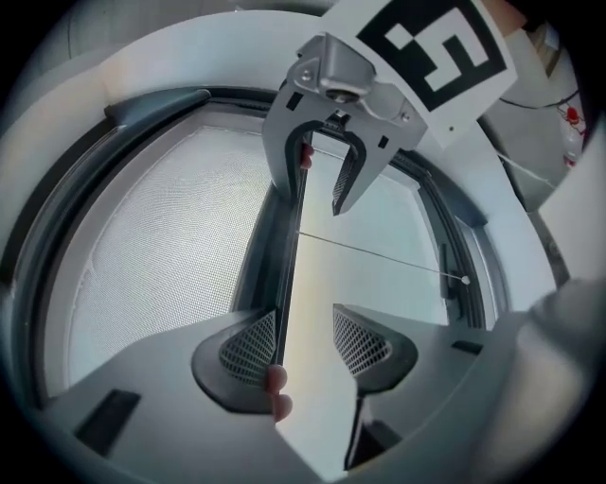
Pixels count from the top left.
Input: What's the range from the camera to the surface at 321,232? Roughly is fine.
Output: About 24cm.
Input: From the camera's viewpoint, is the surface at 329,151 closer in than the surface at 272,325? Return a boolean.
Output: False
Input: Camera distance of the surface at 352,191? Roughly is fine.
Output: About 14cm.
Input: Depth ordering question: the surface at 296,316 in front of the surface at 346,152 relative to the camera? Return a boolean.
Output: True
